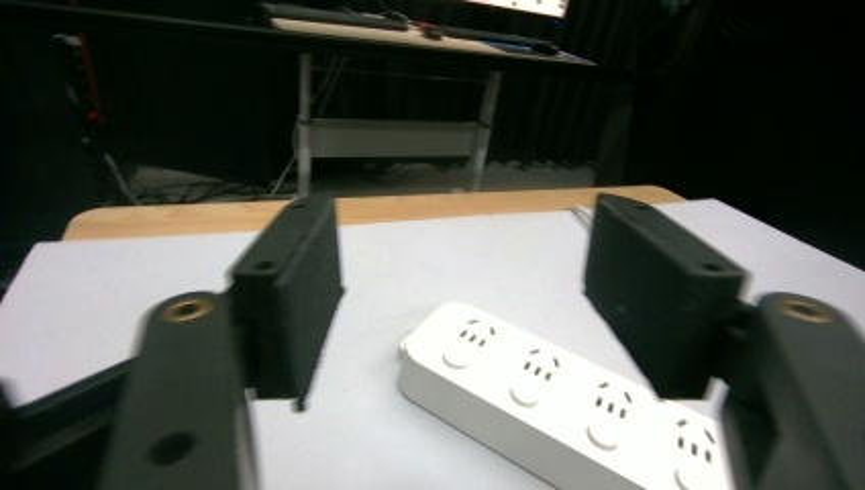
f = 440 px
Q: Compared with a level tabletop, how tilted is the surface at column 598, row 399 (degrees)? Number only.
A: 1
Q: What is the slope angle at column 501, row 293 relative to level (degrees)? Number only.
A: 0
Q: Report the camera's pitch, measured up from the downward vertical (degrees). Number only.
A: 61
